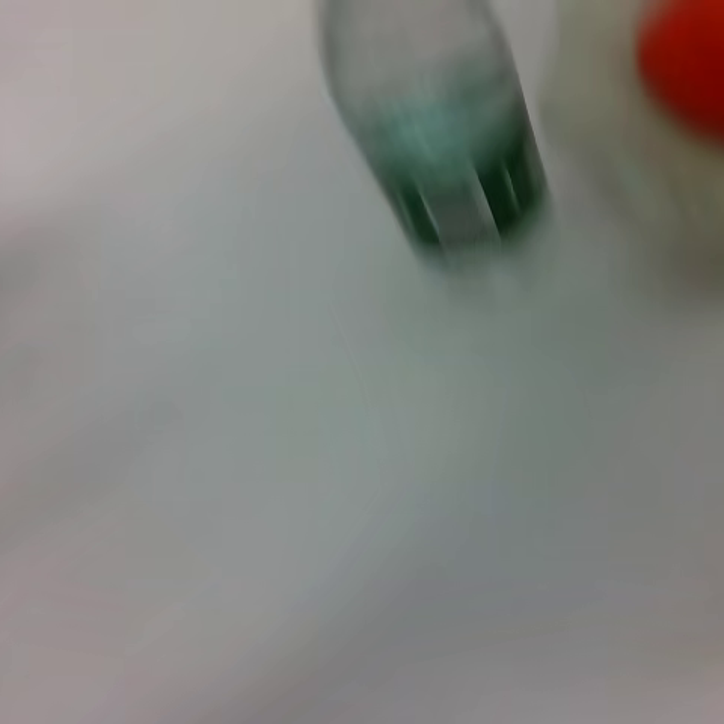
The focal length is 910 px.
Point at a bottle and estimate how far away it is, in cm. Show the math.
Pixel: (423, 79)
Edge pixels: (355, 137), (520, 93)
Apparent size = √((520 - 355)² + (137 - 93)²) = 171 px
True size ≈ 5.8 cm
Distance = focal length × true size / apparent size = 910 × 5.8 / 171 = 30.9 cm
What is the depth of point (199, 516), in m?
0.343
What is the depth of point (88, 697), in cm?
31.7
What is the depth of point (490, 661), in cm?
28.5
